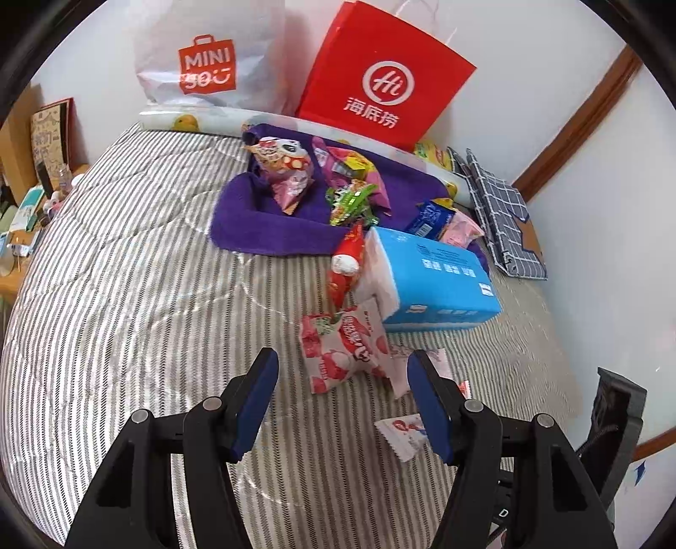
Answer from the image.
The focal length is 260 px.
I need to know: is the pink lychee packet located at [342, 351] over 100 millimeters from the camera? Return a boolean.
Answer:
True
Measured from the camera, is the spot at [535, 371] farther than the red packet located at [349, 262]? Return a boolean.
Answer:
True
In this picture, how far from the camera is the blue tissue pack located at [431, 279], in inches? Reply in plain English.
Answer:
The blue tissue pack located at [431, 279] is at a depth of 8.7 inches.
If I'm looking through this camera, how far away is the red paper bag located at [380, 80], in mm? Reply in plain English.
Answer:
In this image, the depth of the red paper bag located at [380, 80] is roughly 323 millimeters.
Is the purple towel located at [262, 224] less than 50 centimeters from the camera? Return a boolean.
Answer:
True
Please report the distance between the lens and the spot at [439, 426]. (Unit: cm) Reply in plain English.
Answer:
From the lens, the spot at [439, 426] is about 7.0 centimeters away.
